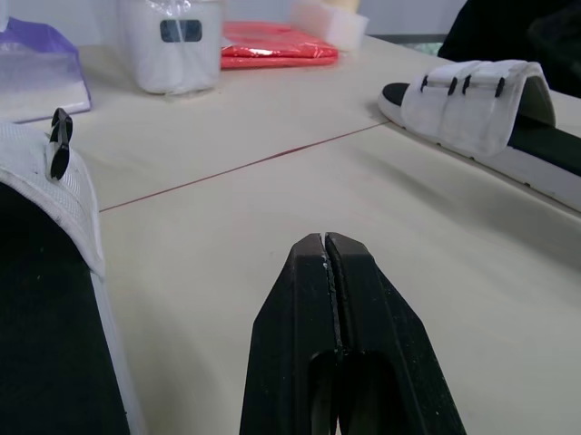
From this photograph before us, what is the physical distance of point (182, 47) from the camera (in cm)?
34.5

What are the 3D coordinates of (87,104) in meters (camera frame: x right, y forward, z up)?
(-0.183, 0.316, 0.101)

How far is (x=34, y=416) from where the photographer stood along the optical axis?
3.91 inches

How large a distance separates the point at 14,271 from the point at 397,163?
0.851ft

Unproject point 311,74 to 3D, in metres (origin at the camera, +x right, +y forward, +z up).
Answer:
(0.027, 0.492, 0.197)

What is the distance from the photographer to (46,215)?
15.7 cm

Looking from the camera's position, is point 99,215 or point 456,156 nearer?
point 99,215

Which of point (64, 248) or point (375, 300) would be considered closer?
point (375, 300)

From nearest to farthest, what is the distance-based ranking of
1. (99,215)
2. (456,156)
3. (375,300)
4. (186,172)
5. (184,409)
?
1. (375,300)
2. (184,409)
3. (99,215)
4. (186,172)
5. (456,156)

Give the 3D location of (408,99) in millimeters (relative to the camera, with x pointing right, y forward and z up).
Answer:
(108, 330, 109)

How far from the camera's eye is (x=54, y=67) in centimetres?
29.9

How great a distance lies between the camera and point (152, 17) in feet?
1.054

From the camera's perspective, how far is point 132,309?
15.4 centimetres

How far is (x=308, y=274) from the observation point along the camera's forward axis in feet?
0.235

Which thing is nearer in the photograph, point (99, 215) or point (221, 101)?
point (99, 215)

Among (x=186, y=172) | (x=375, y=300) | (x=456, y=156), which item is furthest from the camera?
(x=456, y=156)

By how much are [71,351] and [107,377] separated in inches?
0.66

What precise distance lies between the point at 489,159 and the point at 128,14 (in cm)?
34.5

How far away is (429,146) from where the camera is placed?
1.095 feet

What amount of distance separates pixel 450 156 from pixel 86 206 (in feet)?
0.940

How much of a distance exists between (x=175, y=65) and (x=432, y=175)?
263mm

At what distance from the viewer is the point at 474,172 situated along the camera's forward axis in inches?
11.68

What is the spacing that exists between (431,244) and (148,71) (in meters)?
0.305
